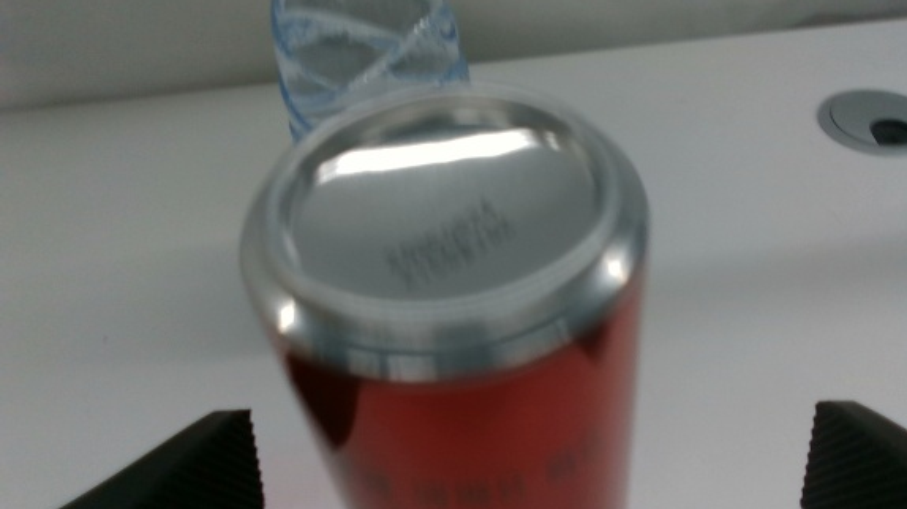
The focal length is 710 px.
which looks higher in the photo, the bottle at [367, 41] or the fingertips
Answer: the bottle at [367, 41]
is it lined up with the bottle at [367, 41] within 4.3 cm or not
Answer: no
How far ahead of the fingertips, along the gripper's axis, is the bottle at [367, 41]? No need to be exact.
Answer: roughly 5 in
